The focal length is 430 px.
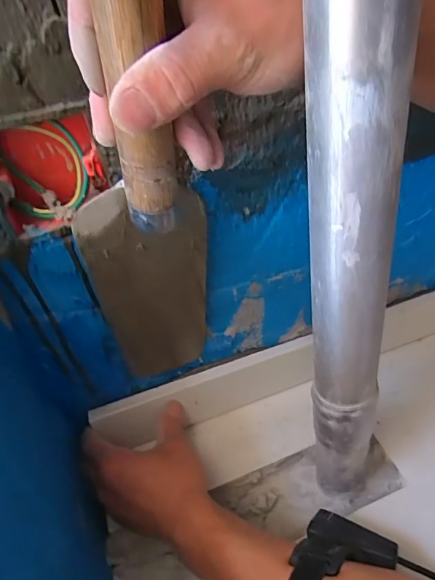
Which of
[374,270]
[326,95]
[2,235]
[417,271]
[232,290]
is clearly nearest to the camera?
[326,95]

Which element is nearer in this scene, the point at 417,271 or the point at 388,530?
the point at 388,530

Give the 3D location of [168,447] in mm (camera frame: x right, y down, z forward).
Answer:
(-40, 148, 402)

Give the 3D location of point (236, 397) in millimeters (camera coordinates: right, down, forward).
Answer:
(27, 125, 487)

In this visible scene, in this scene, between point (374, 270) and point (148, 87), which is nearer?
point (148, 87)

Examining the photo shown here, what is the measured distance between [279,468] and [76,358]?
0.230 m

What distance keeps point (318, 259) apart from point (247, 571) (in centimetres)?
21.9

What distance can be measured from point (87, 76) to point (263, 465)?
0.366 metres

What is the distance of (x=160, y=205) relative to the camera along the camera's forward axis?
263mm

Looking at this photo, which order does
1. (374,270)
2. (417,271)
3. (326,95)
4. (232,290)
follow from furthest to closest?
(417,271)
(232,290)
(374,270)
(326,95)

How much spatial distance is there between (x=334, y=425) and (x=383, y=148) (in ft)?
0.724

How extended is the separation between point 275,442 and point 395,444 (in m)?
0.127

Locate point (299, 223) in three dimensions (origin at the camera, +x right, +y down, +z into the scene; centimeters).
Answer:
(8.3, -6.1, 41.4)

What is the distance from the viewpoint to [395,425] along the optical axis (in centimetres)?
43.5

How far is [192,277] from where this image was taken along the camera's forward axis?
396 millimetres

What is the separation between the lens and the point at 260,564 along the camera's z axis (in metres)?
0.280

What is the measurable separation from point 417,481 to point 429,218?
0.910 ft

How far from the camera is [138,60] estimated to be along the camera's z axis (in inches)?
7.93

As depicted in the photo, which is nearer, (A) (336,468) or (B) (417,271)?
(A) (336,468)

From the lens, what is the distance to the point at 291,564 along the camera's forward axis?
0.882 ft

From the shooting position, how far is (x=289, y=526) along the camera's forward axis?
399mm

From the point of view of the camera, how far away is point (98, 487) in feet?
1.276

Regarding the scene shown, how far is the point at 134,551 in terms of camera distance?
41.2 cm
